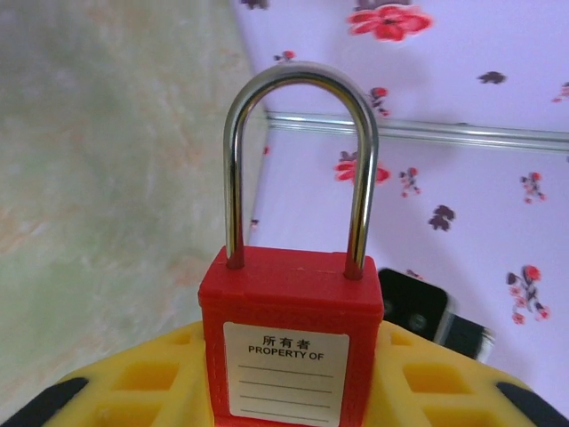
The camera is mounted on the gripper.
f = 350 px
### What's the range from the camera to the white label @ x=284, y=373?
3.1 in

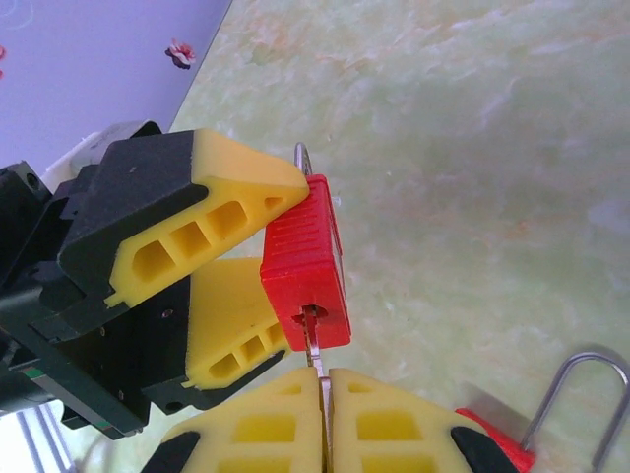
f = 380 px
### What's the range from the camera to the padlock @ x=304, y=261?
4.0 in

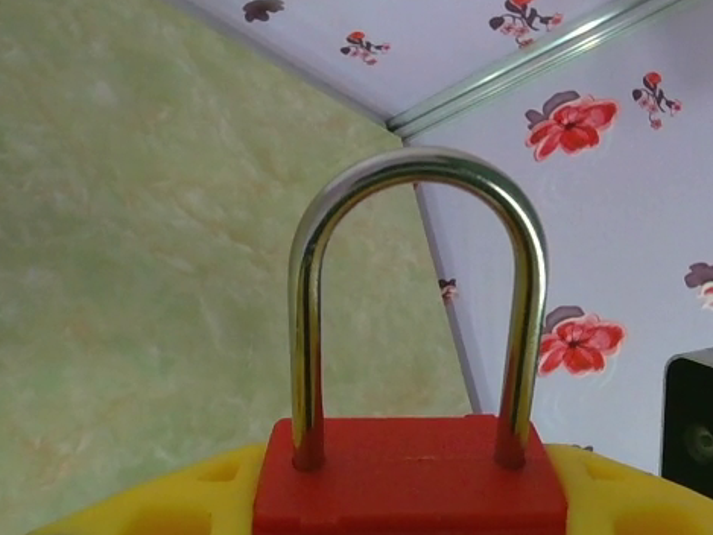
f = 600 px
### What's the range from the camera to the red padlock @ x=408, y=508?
2.8 in

